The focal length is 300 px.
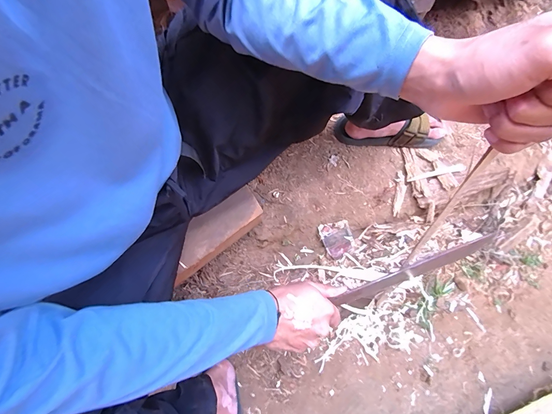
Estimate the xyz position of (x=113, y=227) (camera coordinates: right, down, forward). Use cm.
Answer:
(-16.9, 2.1, 30.8)

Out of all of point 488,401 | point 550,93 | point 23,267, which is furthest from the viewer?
point 488,401

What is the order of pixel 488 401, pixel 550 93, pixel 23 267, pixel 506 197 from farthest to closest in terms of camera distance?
1. pixel 506 197
2. pixel 488 401
3. pixel 23 267
4. pixel 550 93

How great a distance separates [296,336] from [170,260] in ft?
0.75

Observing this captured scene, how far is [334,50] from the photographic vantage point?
257 mm

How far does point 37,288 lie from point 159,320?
0.370 ft

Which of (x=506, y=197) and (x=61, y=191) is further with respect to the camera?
(x=506, y=197)

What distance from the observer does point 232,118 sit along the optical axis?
0.41m

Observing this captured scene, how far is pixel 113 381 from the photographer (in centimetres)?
25.4

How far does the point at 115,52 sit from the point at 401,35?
0.22 meters

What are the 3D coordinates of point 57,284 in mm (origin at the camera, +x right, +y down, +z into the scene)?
(-190, 68, 258)

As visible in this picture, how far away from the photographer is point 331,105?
15.14 inches

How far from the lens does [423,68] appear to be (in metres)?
0.22

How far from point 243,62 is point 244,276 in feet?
1.72

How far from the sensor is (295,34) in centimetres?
26.8

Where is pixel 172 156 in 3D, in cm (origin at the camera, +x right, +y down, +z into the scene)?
(-12.9, -6.3, 36.9)

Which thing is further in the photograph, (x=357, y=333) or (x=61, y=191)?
(x=357, y=333)

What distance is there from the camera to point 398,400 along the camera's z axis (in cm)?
62.3

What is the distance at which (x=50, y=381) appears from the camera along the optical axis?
0.22 meters

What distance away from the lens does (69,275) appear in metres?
0.27

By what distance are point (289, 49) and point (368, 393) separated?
682 millimetres

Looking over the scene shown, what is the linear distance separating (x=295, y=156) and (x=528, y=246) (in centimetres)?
67.4

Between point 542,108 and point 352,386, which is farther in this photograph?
point 352,386
